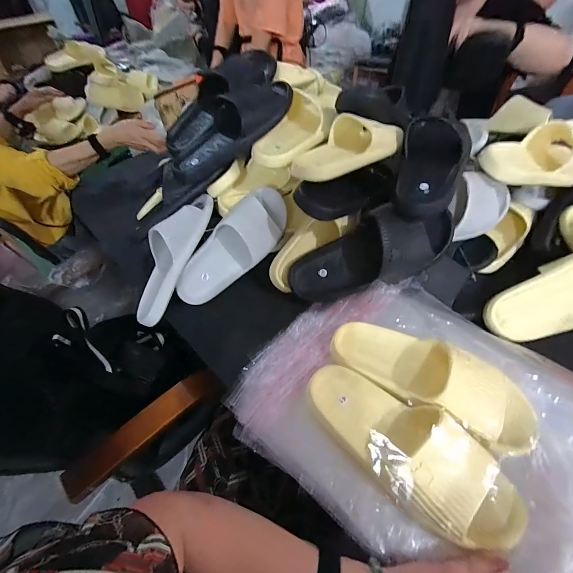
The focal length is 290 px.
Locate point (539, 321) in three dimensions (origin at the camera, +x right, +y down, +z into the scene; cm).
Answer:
(39.5, 5.7, 48.5)

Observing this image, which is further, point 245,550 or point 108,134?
point 108,134

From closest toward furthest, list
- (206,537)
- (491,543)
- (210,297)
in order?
(206,537) < (491,543) < (210,297)

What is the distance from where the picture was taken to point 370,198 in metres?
0.535

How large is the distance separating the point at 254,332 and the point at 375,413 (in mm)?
315

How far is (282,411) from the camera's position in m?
0.398

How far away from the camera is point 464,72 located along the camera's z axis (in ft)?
3.275

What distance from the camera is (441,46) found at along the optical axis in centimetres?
70.9

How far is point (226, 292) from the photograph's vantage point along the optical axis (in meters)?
0.576

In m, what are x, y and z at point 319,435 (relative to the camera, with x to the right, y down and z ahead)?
(0.042, 0.199, 0.381)

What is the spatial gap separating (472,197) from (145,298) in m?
0.598

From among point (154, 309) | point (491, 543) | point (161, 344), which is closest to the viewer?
point (491, 543)

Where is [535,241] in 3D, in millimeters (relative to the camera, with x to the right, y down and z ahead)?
(475, -83, 601)

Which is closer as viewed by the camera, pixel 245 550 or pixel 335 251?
pixel 245 550

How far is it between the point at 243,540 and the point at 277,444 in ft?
0.388

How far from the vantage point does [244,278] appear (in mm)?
591

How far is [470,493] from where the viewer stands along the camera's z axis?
0.306 metres

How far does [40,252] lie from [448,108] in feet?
4.972

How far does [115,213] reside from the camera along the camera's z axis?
2.900 feet

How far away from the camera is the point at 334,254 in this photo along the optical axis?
527 mm

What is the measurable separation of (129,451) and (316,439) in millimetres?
396

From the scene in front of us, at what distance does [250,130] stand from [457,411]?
0.521 m

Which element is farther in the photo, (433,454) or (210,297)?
(210,297)
